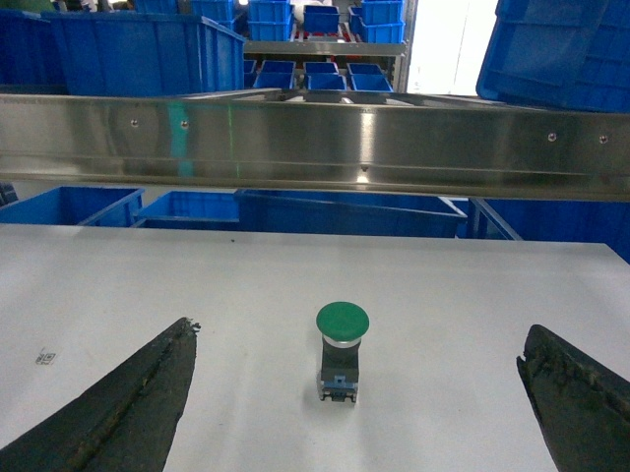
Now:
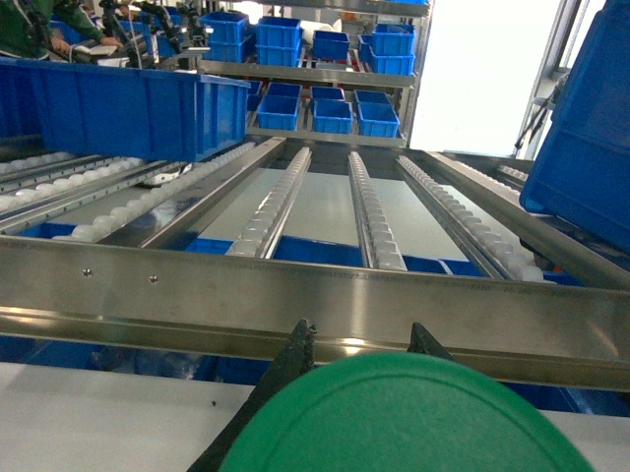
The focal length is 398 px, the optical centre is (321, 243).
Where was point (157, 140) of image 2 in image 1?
[167, 79]
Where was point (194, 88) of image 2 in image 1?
[197, 29]
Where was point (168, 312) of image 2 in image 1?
[196, 151]
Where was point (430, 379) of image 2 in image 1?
on the gripper
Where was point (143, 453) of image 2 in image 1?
[183, 265]
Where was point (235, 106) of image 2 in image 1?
[233, 57]
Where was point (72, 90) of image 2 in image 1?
[90, 38]
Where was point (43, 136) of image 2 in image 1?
[67, 84]
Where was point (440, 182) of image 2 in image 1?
hidden
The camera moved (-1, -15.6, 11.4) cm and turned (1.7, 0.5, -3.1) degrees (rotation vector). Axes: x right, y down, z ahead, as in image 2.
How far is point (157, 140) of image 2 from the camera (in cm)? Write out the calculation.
Same point in image 1: (167, 79)
Lens distortion: small
Without the rotation = (167, 79) rotated by (-1.7, -0.5, 3.1) degrees = (174, 84)
Parallax in y = 84 − 140 = -56 px
Pixels from centre = 84 − 243 = -159 px
Depth = (focal length × move down − pixels from centre × move ahead) / parallax = (398 × (-15.6) − (-159) × 11.4) / (-56) = (-6208.8 − (-1812.6)) / (-56) = -4396.2 / (-56) = 78.5 cm
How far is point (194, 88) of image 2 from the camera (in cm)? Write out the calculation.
Same point in image 1: (197, 29)
Lens distortion: small
Without the rotation = (197, 29) rotated by (-1.7, -0.5, 3.1) degrees = (206, 37)
Parallax in y = 37 − 88 = -51 px
Pixels from centre = 37 − 243 = -206 px
Depth = (focal length × move down − pixels from centre × move ahead) / parallax = (398 × (-15.6) − (-206) × 11.4) / (-51) = (-6208.8 − (-2348.4)) / (-51) = -3860.4 / (-51) = 75.7 cm
